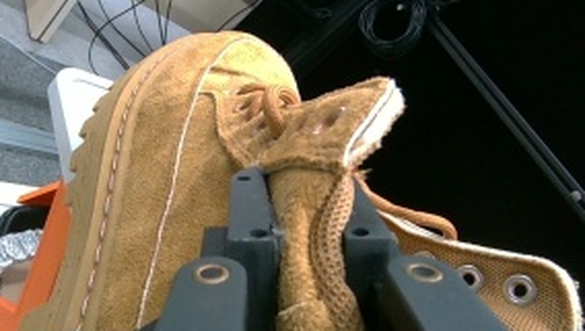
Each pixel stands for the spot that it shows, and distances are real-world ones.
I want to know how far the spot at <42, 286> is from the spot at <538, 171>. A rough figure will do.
105 centimetres

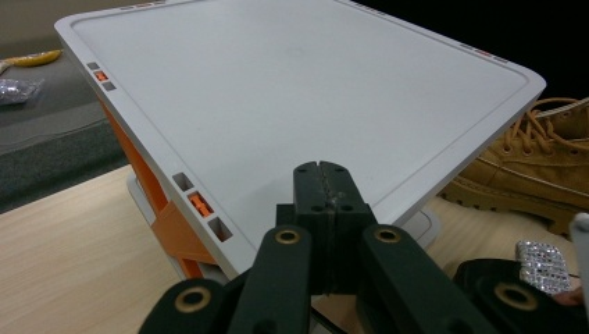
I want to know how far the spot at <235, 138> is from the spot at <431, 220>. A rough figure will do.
26 centimetres

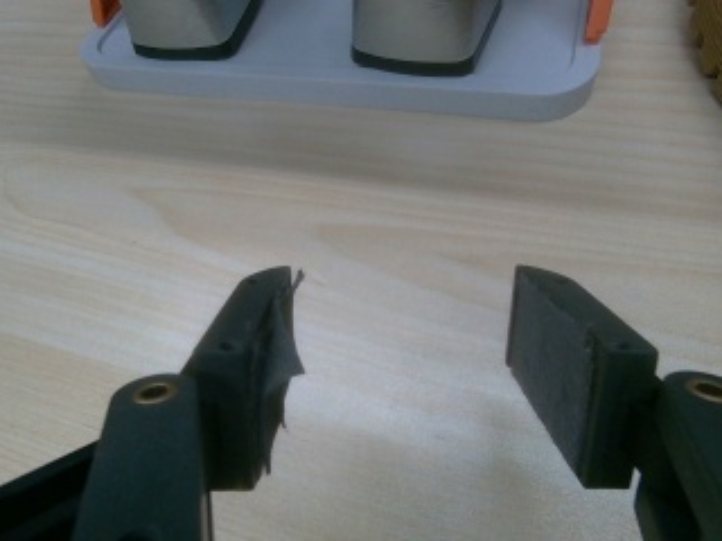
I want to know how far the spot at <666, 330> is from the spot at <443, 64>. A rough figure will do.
12 centimetres

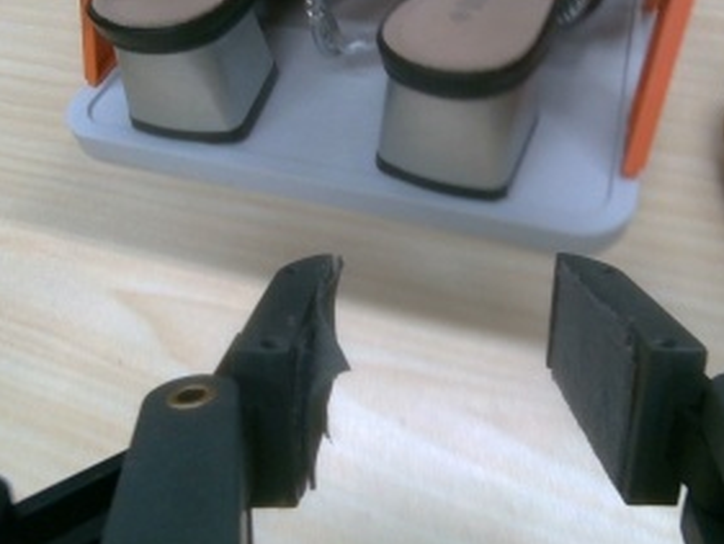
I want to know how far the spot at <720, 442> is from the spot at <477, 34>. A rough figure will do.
14 centimetres

